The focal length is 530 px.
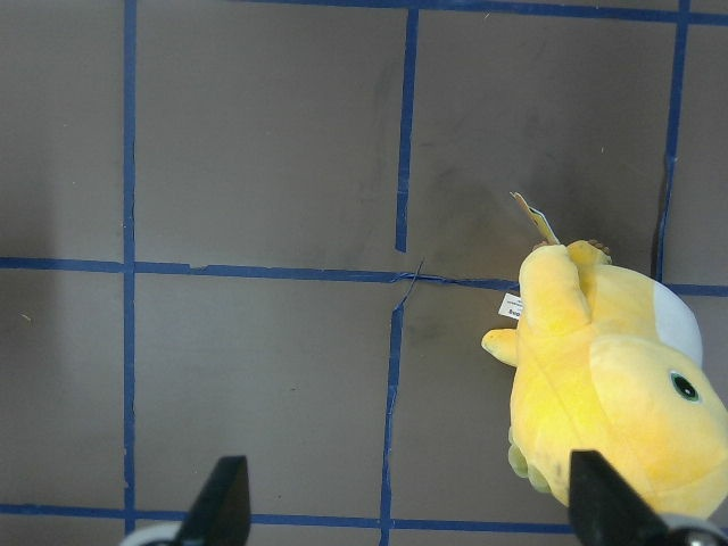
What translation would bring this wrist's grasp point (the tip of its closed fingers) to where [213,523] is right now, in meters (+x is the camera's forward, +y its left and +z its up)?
(-0.047, 0.045, 0.004)

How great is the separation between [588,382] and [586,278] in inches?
3.53

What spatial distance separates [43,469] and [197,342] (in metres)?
0.191

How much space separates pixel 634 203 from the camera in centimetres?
46.8

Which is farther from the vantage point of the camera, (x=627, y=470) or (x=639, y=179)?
(x=639, y=179)

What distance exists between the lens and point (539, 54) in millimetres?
455

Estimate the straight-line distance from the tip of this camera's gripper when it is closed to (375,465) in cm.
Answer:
35.2

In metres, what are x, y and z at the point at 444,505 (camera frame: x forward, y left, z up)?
(0.496, -0.074, -0.217)

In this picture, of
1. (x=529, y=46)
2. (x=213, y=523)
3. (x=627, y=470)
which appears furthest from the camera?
(x=529, y=46)

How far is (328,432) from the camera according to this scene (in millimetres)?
488

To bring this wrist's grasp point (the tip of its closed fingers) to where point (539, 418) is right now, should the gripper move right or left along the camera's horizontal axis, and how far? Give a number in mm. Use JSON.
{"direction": "right", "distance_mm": 92}

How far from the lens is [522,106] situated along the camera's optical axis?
45.9cm

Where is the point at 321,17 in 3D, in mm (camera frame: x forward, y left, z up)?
(452, 38, 220)

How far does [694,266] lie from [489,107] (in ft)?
0.767

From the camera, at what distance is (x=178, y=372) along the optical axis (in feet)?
1.584

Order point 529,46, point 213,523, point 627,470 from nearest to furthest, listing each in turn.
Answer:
point 213,523 < point 627,470 < point 529,46

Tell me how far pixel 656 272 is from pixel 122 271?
1.574 ft

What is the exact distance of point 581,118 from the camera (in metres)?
0.461

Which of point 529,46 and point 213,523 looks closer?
point 213,523

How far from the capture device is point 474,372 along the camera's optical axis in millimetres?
483

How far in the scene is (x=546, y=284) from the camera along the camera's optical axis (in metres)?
0.348

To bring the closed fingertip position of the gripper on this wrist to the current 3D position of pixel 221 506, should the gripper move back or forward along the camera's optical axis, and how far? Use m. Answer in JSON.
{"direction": "back", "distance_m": 0.041}

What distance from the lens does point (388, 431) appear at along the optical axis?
0.489 metres

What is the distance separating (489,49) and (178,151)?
28.5 cm

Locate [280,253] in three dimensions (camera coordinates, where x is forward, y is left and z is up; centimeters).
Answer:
(47.2, 7.6, 1.9)

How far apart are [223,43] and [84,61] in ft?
0.399
